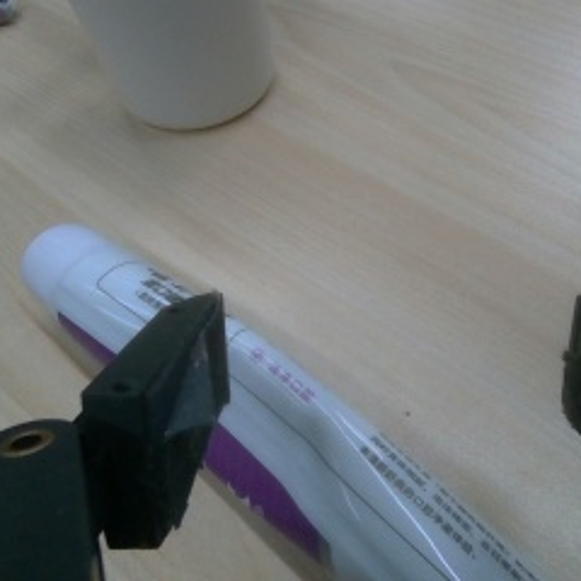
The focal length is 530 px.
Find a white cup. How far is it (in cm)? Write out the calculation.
Pixel: (182, 49)
Edge pixels: (102, 64), (272, 64)
Size in the image = 272 - 102 = 170 px
Actual size ≈ 6.7 cm
Depth = focal length · actual size / size in the image = 530 · 6.7 / 170 = 20.9 cm
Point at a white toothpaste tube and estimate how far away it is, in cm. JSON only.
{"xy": [308, 463], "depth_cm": 11.7}
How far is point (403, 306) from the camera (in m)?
0.171
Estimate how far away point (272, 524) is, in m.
0.123
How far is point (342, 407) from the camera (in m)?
0.121
